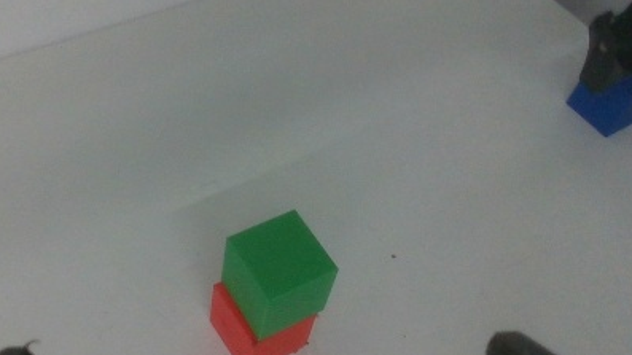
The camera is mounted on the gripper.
Pixel (432, 109) is how far from the camera? A rough figure will do.
68 cm
Find the distance between the blue cube at (615, 101) and the camera. A rough figure will do.
68 cm
For pixel (376, 330) and pixel (96, 56), which is farther from the camera?
pixel (96, 56)
Q: distance between pixel (432, 109) and the blue cube at (615, 101)? A rough figure will do.
16 cm
quick q: pixel (80, 64) under 100 cm from the cam?
yes
Say the depth of pixel (284, 136). A rough figure will do.
64 cm
depth from camera for pixel (175, 34)
A rough figure will do.
71 cm
